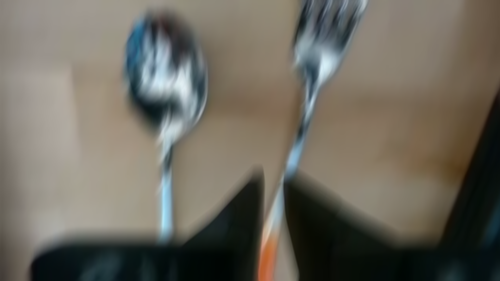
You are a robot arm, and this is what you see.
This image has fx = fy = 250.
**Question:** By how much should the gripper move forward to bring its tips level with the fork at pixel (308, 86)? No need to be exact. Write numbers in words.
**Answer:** Twenty-four millimetres.

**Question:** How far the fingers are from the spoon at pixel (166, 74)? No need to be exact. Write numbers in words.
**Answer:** Sixty-three millimetres.

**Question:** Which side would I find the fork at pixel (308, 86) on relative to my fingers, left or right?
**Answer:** Right.

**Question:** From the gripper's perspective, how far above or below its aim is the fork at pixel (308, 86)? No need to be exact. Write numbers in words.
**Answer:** Up: thirty-eight millimetres.

